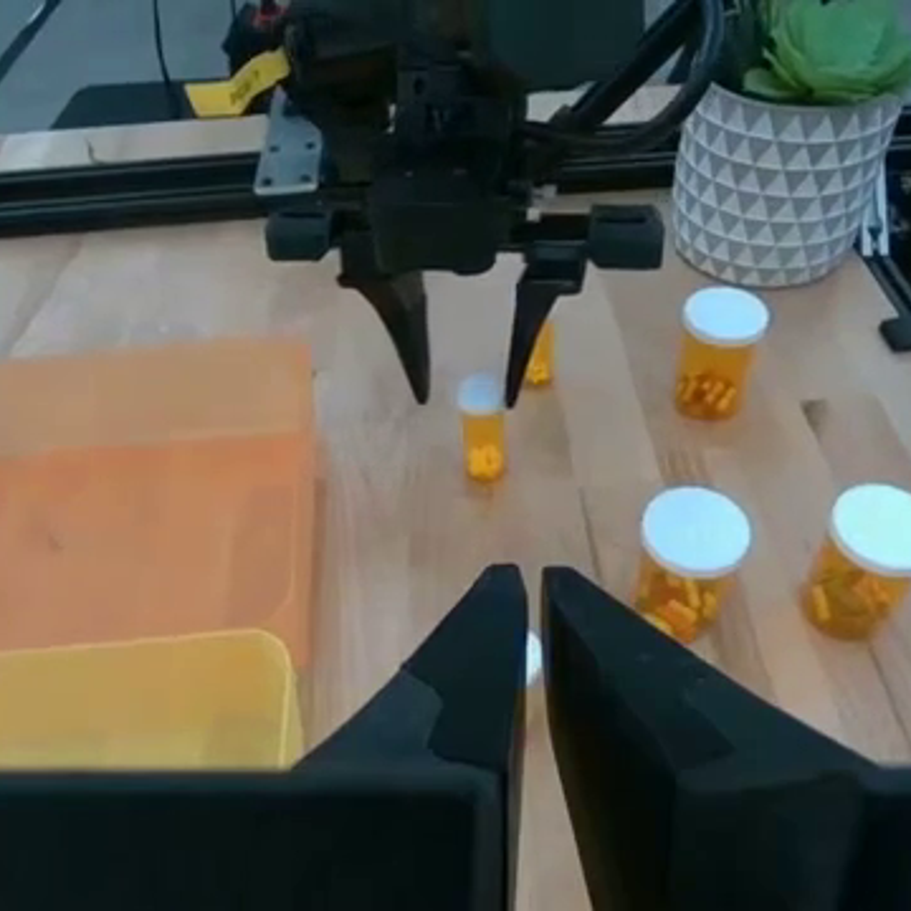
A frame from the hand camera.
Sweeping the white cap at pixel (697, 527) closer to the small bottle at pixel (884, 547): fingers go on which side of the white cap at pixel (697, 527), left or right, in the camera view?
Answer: Left.
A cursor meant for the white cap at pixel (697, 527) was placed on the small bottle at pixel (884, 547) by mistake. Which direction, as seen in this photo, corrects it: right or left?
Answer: Left.
